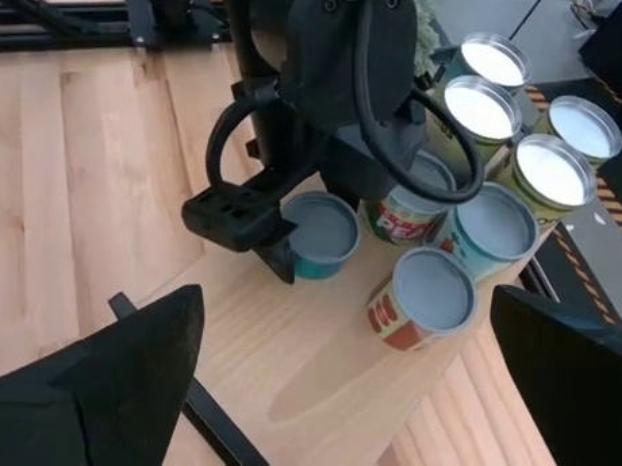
For someone opposite the camera, to bring the silver-topped can at [549, 176] closer to the tomato-labelled can at [422, 303], should I say move it to your right or left? Answer: right
If the image were spun a whole turn in its own plane, would the silver-topped can at [549, 176] lie to the right or left of the teal can at [326, 235]? Answer: right
Drawing a vertical divider line midway between the tomato-labelled can at [422, 303] and the teal can at [326, 235], which side of it is the tomato-labelled can at [422, 303] on, right or left? Answer: right
Suppose the photo is turned upside down. Does the silver-topped can at [549, 176] end up nearer the bottom than the tomato-labelled can at [422, 303]? Answer: yes
If you scatter-plot the objects' pixel coordinates on matplotlib's default y-up axes without inverting them, which of the tomato-labelled can at [422, 303] or the silver-topped can at [549, 176] is plotted higher? Answer: the tomato-labelled can
